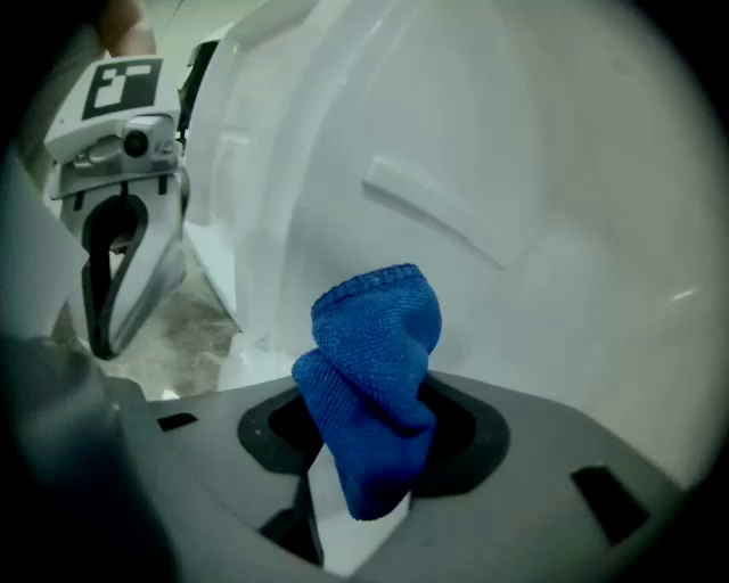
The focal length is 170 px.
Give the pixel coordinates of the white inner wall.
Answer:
(537, 205)

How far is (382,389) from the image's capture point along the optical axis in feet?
0.21

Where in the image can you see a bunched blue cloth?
(374, 387)

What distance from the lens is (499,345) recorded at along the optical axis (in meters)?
0.12

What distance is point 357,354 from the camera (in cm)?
6.7

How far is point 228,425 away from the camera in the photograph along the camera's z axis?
3.8cm

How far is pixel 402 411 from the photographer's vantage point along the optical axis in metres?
0.07

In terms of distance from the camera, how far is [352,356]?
6.7cm

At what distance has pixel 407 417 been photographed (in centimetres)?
6.6
